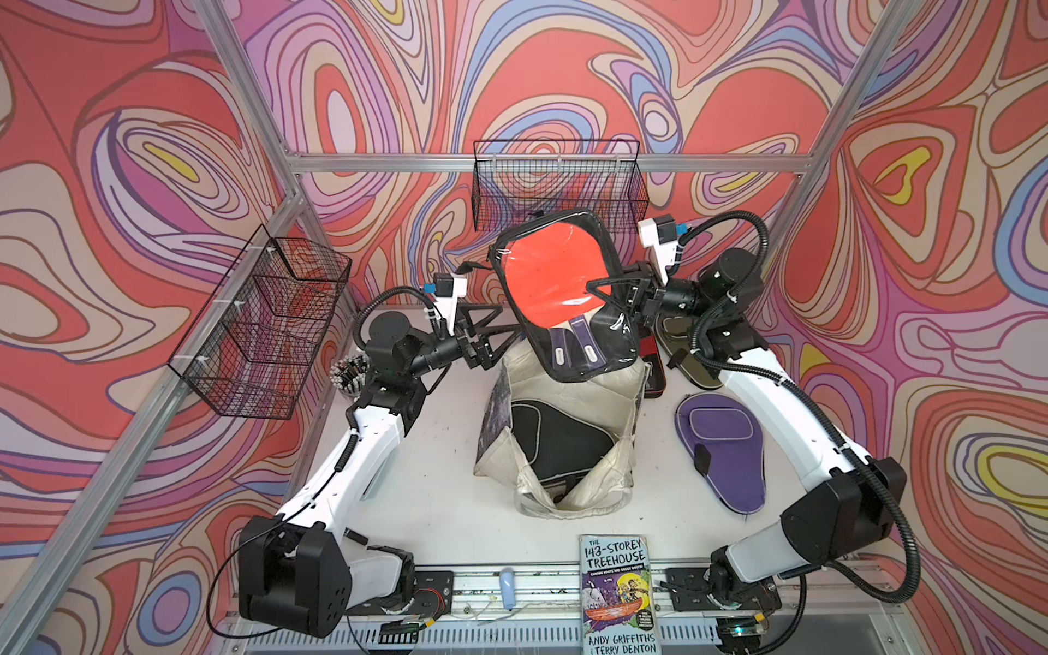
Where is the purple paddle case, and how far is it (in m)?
(723, 440), 0.918 m
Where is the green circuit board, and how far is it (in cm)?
(395, 632), 72.1 cm
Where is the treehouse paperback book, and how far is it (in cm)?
(617, 616), 70.4 cm
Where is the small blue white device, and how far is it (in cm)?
(507, 575), 73.3 cm
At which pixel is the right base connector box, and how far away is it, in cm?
(737, 635), 71.5 cm
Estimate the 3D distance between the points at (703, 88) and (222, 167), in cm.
94.6
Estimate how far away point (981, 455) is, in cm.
59.1
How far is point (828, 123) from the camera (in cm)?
84.8
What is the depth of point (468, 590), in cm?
76.0
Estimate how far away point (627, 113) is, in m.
0.862
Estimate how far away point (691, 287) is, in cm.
58.5
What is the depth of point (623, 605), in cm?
71.1
